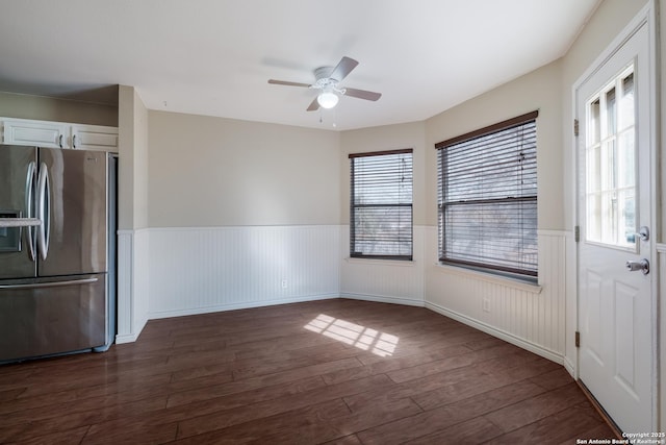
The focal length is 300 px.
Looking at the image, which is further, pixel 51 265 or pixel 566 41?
pixel 51 265

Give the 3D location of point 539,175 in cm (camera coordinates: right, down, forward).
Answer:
(177, -40, 258)

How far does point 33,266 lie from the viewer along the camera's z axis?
254 cm

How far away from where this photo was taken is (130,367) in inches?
95.4

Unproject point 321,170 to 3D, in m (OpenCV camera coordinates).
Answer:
(-0.17, -0.76, 4.38)

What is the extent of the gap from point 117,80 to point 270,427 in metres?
3.21

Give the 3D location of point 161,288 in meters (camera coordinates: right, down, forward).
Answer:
(-2.06, 0.79, 3.61)

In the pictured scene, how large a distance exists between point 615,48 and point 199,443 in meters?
3.10

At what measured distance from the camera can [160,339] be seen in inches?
117

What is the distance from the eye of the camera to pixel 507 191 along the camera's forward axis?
2916mm

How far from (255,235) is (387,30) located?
2.84m

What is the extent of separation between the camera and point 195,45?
2.25 metres

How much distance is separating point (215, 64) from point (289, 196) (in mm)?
1994

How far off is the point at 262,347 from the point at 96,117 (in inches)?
123

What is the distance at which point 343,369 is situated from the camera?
7.77ft

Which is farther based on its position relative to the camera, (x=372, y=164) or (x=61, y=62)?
(x=372, y=164)

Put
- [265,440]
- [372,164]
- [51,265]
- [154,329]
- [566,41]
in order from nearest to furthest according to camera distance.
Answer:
[265,440] < [566,41] < [51,265] < [154,329] < [372,164]

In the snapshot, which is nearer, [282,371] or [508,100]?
[282,371]

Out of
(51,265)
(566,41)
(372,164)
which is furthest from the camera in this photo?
(372,164)

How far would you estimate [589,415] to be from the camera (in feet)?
5.90

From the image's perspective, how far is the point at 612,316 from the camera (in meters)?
1.72

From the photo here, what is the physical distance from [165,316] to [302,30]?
3.41 m

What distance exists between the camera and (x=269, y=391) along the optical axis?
208 cm
